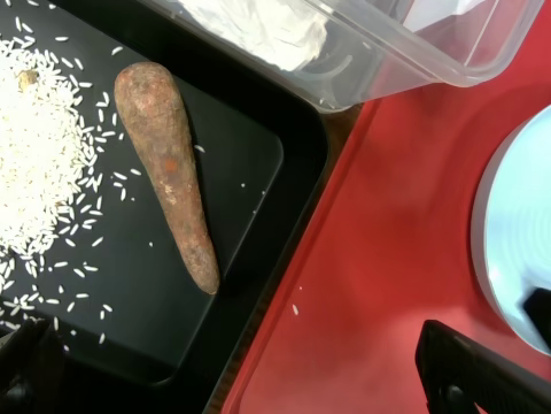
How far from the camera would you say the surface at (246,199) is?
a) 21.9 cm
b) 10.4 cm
a
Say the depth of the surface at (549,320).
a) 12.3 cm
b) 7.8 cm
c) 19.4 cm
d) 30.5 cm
c
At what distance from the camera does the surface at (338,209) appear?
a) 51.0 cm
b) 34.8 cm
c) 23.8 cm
c
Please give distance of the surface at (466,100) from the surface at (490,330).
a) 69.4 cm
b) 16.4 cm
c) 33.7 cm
b
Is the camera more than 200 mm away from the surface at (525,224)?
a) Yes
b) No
a
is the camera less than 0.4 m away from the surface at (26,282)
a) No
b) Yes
b
